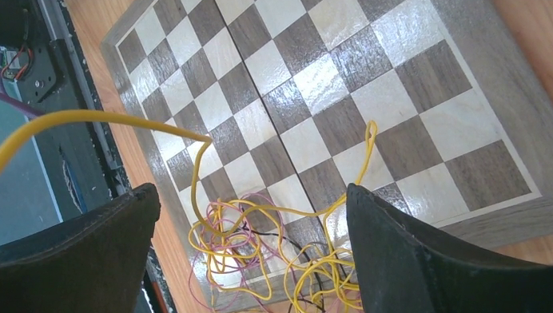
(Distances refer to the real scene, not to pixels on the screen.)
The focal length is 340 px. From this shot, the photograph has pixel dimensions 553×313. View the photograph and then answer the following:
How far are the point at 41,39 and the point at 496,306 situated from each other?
51.4 centimetres

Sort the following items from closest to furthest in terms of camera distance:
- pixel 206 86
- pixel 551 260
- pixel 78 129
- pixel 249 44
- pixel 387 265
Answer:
pixel 387 265 → pixel 551 260 → pixel 249 44 → pixel 206 86 → pixel 78 129

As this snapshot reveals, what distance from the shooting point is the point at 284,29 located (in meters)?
0.234

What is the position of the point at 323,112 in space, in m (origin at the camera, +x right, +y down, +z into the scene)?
(0.031, -0.029, 0.229)

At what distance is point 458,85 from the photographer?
0.620ft

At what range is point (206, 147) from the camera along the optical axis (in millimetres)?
278

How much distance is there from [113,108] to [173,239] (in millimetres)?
161

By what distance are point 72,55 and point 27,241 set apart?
402 mm

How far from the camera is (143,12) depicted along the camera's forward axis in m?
0.298

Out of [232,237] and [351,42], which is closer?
[351,42]

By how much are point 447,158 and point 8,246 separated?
0.657ft

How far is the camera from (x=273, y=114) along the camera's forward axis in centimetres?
24.7

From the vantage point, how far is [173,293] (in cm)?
37.0

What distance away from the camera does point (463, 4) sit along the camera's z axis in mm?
183

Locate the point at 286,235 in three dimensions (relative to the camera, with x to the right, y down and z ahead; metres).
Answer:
(0.007, 0.058, 0.256)

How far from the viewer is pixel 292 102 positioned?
0.783 ft

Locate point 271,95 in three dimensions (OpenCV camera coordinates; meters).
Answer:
(-0.004, -0.044, 0.246)

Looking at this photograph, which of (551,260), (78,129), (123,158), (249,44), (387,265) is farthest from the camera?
(78,129)

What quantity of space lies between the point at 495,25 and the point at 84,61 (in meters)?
0.409

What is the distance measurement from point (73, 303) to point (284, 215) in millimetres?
181

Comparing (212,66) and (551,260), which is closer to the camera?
(551,260)

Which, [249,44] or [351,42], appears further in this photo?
[249,44]

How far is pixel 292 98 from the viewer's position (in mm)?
238
